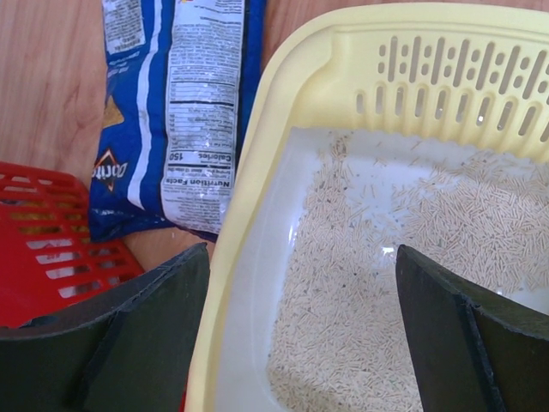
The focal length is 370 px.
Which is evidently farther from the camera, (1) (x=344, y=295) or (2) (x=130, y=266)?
(2) (x=130, y=266)

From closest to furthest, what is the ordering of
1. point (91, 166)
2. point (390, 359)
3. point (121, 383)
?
point (121, 383), point (390, 359), point (91, 166)

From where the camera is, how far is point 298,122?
238mm

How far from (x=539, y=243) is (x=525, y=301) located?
0.156ft

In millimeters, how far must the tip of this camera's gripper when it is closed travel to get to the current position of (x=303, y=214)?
188

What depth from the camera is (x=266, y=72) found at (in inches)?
10.03

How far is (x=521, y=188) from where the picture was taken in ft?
0.89

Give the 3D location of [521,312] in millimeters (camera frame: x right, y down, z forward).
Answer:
(59, 25, 83)

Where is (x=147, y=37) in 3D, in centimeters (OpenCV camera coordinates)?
(-11.4, -15.2, 34.5)

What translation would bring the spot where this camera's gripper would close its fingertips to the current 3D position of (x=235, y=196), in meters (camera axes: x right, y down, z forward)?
(-0.035, -0.025, 0.083)

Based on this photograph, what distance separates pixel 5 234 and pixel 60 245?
0.147 feet

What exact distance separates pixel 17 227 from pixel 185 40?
202 mm

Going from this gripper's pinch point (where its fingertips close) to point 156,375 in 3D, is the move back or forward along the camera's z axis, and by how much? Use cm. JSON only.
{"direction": "back", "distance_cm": 5.0}

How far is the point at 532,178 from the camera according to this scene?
26.7 cm

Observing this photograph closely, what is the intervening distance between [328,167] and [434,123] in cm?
11.8

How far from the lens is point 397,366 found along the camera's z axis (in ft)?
1.02

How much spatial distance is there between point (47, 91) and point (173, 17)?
21.1 centimetres

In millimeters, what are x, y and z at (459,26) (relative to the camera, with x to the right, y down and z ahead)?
(104, -102, 201)

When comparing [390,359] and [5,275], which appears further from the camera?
[390,359]

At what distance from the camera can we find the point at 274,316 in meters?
0.35

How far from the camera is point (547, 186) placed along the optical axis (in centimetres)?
26.4

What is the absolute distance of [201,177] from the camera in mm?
295

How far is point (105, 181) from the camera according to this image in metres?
0.34

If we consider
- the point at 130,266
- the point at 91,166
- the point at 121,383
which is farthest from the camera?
the point at 91,166

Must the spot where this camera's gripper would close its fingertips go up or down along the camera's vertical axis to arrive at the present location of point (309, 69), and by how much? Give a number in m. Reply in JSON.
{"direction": "up", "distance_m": 0.102}

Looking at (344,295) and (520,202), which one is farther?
(344,295)

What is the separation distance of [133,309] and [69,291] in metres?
0.26
